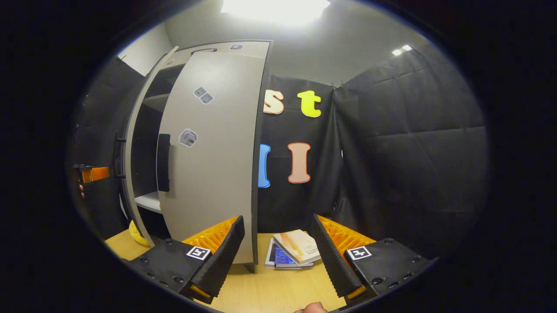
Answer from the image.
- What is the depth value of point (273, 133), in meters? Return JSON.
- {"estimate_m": 0.953}
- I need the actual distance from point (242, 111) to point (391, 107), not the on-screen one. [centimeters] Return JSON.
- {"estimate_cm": 70.2}
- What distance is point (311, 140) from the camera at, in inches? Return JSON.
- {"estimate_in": 40.0}
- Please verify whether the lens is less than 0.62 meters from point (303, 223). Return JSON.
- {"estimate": false}
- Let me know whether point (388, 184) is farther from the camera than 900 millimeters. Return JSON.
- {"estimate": false}
